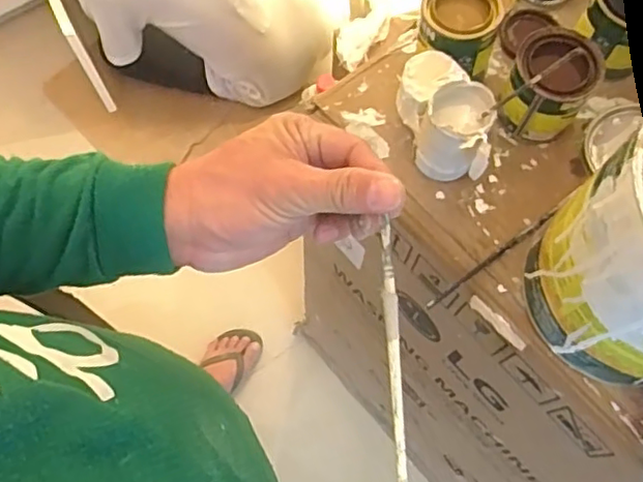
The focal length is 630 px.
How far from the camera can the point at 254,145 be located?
339 millimetres

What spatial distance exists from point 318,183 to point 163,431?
0.468 feet

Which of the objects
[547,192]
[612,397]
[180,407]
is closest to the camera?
[180,407]

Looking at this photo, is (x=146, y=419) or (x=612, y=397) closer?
(x=146, y=419)

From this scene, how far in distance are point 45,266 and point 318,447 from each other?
1.09 meters

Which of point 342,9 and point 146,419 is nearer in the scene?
point 146,419

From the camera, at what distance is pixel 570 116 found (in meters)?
0.54

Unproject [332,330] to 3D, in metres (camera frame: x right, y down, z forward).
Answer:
(0.022, 0.174, 1.223)

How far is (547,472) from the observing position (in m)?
0.74

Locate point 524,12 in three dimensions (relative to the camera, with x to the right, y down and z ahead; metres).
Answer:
(0.203, -0.229, 0.630)

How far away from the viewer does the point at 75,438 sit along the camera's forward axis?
0.24 m

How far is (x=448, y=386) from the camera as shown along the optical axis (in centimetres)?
81.2

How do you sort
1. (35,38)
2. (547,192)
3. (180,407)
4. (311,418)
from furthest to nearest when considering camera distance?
1. (35,38)
2. (311,418)
3. (547,192)
4. (180,407)

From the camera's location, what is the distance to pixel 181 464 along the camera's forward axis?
0.28 metres

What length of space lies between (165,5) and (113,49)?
0.18m

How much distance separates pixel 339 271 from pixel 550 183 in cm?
37.1

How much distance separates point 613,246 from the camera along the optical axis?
37.6cm

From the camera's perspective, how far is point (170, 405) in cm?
30.5

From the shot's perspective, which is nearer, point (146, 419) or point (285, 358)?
point (146, 419)

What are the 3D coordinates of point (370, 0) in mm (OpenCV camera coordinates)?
(127, -628, 1638)

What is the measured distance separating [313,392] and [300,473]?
6.59 inches

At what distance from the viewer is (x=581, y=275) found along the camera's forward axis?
427 millimetres

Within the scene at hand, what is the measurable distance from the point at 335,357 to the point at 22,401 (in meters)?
1.11
